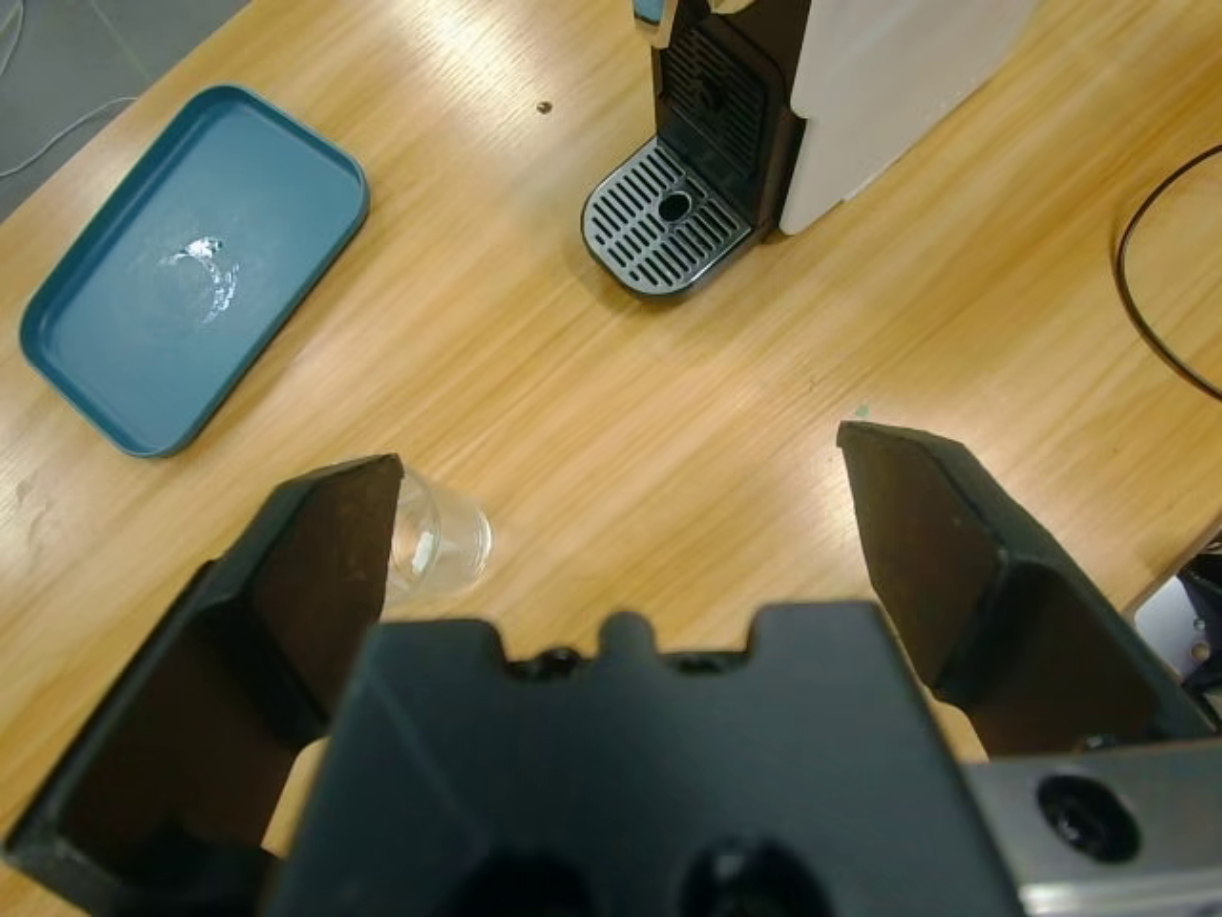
Picture a shutter sliding down over the image from the top. Which gets covered first: the grille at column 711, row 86 or the cup? -> the grille
Would a block dropped immediately to the image-left of the cup crowd the space between the cup and the grille? -> no
If y increases upward from the bottom of the image, is the y of the cup minus the y of the grille negative or positive? -> negative
Suppose a detector swapped the horizontal pixel positions of the grille and the cup, with x growing rightward. Would the x-value it gives the cup be too large or too small? -> too large
